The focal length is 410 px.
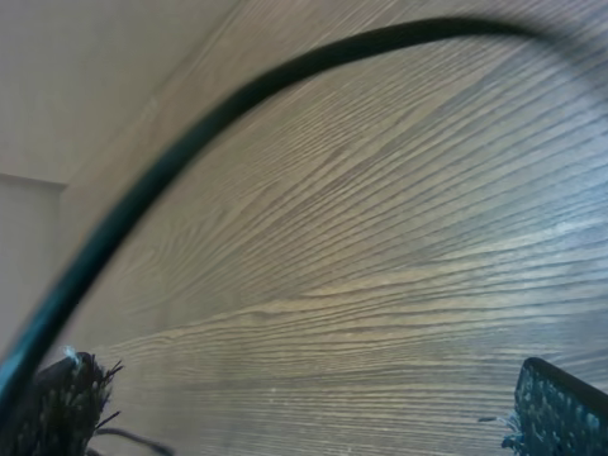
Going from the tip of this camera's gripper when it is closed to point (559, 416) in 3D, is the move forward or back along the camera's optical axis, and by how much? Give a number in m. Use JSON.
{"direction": "back", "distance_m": 0.017}

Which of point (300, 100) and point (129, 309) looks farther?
point (129, 309)

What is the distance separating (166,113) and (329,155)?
0.34 m

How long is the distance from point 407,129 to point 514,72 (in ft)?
0.28

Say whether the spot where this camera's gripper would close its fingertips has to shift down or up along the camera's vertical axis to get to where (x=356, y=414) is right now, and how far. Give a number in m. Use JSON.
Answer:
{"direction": "down", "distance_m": 0.119}

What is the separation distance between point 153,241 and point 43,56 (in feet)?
0.95

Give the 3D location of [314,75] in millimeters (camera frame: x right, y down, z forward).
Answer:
(11, -150, 402)

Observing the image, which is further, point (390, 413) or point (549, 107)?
point (390, 413)

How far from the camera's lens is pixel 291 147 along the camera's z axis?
0.42 m

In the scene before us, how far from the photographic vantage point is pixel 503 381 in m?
0.26

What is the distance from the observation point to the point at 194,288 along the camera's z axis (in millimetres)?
521

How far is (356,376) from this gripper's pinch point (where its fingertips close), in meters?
0.26

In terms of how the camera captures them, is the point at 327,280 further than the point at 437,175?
Yes

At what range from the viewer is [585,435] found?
0.07 metres

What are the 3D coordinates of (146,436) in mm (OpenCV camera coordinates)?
(-218, 289, 575)

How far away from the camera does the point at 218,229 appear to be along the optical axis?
494 mm

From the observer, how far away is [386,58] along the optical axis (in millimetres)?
343

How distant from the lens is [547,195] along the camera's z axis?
249mm

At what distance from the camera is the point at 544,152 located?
9.93 inches

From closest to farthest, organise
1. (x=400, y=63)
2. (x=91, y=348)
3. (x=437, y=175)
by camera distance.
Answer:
(x=437, y=175)
(x=400, y=63)
(x=91, y=348)

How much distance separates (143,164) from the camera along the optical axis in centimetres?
65.1

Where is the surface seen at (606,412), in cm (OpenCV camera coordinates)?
(5.1, 3.1, 6.7)

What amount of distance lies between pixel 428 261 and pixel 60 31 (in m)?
0.54

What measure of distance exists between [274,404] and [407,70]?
0.33m

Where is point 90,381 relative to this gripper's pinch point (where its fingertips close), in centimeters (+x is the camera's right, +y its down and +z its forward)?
(-4.7, -0.2, -0.8)

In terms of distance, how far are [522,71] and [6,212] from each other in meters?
1.04

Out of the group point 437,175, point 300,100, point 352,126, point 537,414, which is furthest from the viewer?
point 300,100
